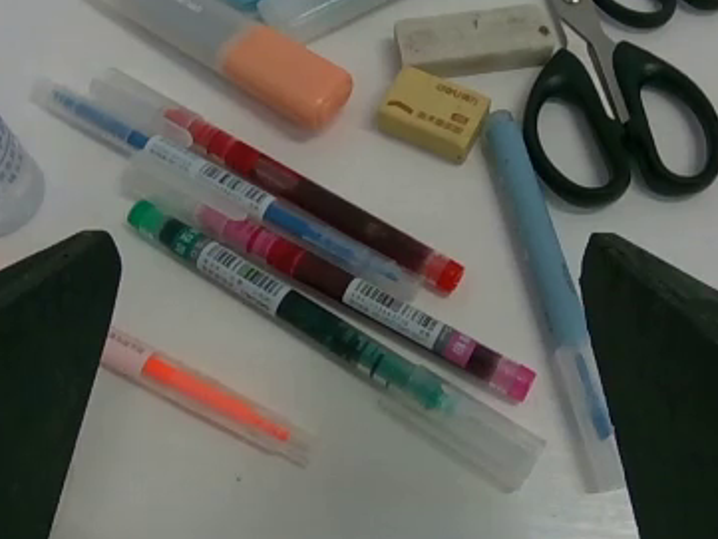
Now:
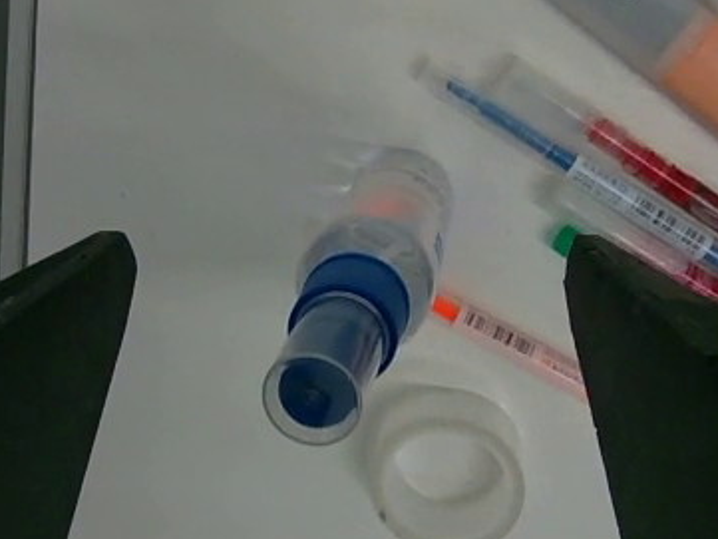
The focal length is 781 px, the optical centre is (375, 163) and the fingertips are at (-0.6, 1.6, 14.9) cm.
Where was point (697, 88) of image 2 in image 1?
[250, 67]
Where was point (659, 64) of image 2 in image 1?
[220, 53]
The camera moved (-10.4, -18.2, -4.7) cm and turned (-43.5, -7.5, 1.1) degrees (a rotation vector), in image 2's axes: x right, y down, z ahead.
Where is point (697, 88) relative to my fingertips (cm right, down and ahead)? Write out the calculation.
In image 1: (250, 67)
Lens distortion: small
Without the rotation = (250, 67) rotated by (43.5, 7.5, -1.1) degrees = (309, -771)
Disparity in y = -771 - 88 = -859 px
Pixels from centre = -771 - 163 = -934 px
Depth = (focal length * move down - pixels from centre * move ahead) / disparity = (781 * (-18.2) - (-934) * (-4.7)) / (-859) = (-14214.2 - 4389.8) / (-859) = -18604 / (-859) = 21.7 cm
Right of the camera = (x - centre x) * depth / focal length = (697 - 375) * 21.7 / 781 = 8.9 cm
Down from the camera = (y - centre y) * depth / focal length = (88 - 163) * 21.7 / 781 = -2.1 cm
From the fingertips = (right, down, depth) - fingertips = (8.9, -2.1, 21.7) - (-0.6, 1.6, 14.9) = (9.5, -3.7, 6.8) cm
Would closing now pinch that exact spot? no
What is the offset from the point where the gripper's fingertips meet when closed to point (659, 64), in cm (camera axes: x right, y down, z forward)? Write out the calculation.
In image 1: (220, 53)
Lens distortion: small
Without the rotation = (220, 53) rotated by (43.5, 7.5, -1.1) degrees = (261, -799)
Disparity in y = -799 - 64 = -863 px
Pixels from centre = -799 - 163 = -962 px
Depth = (focal length * move down - pixels from centre * move ahead) / disparity = (781 * (-18.2) - (-962) * (-4.7)) / (-863) = (-14214.2 - 4521.4) / (-863) = -18735.6 / (-863) = 21.7 cm
Right of the camera = (x - centre x) * depth / focal length = (659 - 375) * 21.7 / 781 = 7.9 cm
Down from the camera = (y - centre y) * depth / focal length = (64 - 163) * 21.7 / 781 = -2.8 cm
From the fingertips = (right, down, depth) - fingertips = (7.9, -2.8, 21.7) - (-0.6, 1.6, 14.9) = (8.5, -4.4, 6.8) cm
Would closing now pinch that exact spot? no
